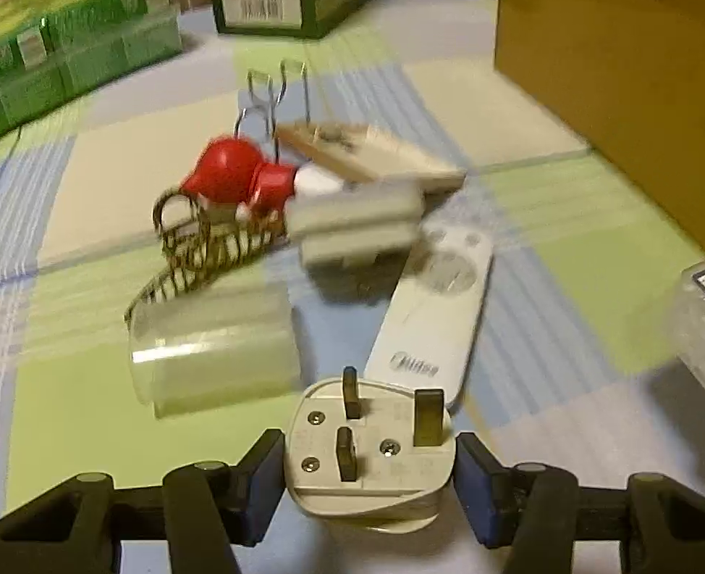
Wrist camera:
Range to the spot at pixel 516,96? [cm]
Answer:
41.6 cm
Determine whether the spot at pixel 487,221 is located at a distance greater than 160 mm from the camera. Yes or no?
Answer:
yes
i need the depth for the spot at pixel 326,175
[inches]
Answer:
11.6 in
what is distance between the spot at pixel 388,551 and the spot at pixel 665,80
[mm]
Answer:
290 mm
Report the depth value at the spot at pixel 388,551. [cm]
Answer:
18.2 cm
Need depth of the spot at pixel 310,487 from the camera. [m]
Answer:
0.133 m
